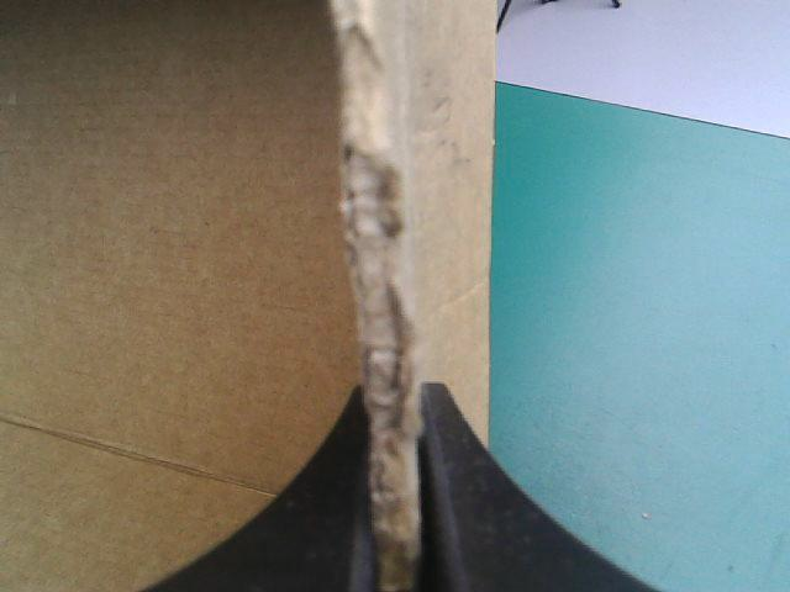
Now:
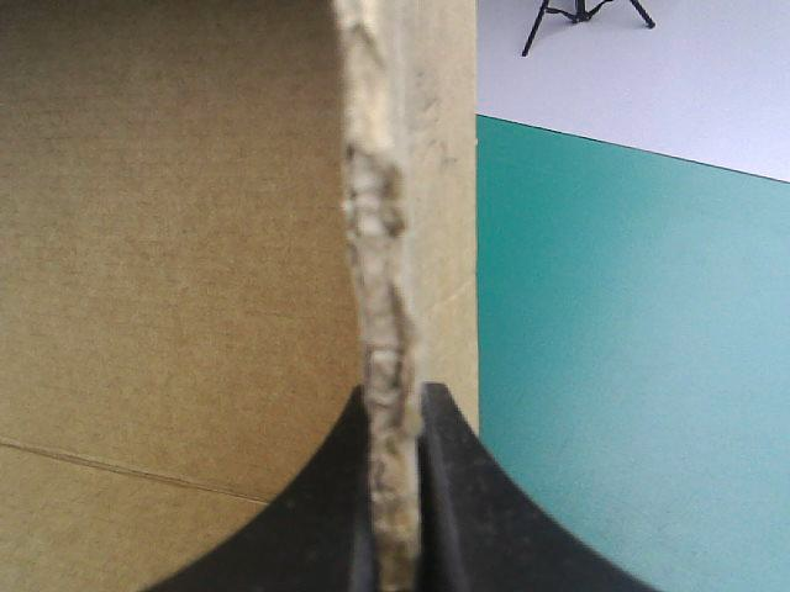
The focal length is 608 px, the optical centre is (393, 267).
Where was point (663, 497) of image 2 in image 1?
[631, 402]
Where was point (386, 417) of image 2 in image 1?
moved
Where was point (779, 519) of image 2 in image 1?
[733, 415]
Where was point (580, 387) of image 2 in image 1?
[556, 314]
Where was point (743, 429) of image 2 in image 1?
[700, 341]
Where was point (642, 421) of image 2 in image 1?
[611, 339]
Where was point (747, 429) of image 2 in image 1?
[703, 341]
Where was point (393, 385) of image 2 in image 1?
moved
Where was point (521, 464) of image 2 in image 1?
[505, 381]
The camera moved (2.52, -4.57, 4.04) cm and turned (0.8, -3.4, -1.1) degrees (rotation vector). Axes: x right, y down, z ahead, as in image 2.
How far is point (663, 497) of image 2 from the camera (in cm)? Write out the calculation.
In image 1: (631, 402)
Lens distortion: small
With the camera's turn undone = (631, 402) rotated by (-0.8, 3.4, 1.1) degrees = (672, 420)
Shift in y = 420 − 497 = -77 px
Pixels from centre = 420 − 267 = 153 px
Depth = (focal length × move down − pixels from centre × move ahead) ÷ shift = (608 × (-4.57) − 153 × 4.04) ÷ (-77) = (-2778.56 − 618.12) ÷ (-77) = -3396.68 ÷ (-77) = 44.1 cm
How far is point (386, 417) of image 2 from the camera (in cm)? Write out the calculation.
In image 1: it moved, so can't triangulate
Depth by eye ≈ 9.2 cm
